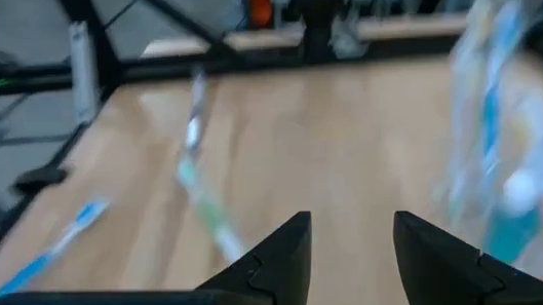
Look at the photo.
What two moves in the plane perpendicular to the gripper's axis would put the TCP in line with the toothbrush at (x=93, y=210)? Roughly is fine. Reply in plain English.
To line the gripper up with the toothbrush at (x=93, y=210) in its own frame, it should move 25 centimetres left and 11 centimetres down.
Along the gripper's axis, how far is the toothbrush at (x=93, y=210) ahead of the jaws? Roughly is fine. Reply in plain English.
The along-axis distance from the fingertips to the toothbrush at (x=93, y=210) works out to 21 centimetres.
